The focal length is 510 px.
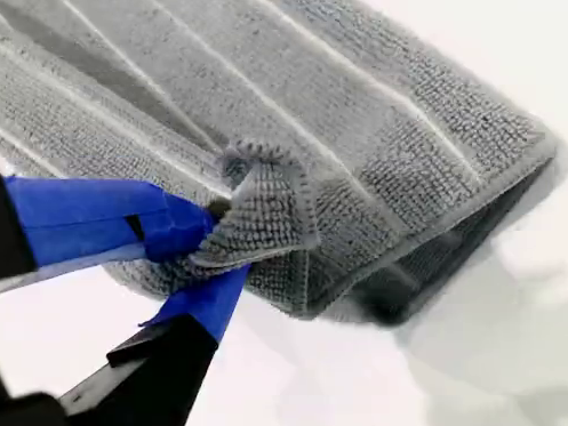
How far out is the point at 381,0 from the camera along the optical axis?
162 millimetres

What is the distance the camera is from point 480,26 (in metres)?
0.149

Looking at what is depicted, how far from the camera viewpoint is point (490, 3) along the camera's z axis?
0.146 meters

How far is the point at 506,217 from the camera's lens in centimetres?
15.7

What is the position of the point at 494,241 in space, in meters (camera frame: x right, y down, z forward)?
(0.064, 0.009, 0.159)

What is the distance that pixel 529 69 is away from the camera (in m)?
0.146

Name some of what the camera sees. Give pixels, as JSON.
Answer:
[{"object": "towel", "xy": [258, 81]}]

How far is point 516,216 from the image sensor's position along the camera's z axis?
0.512ft

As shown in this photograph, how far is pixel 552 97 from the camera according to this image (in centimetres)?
14.5

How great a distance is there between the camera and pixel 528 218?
0.507 ft

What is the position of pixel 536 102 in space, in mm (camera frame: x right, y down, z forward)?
(72, -32, 147)
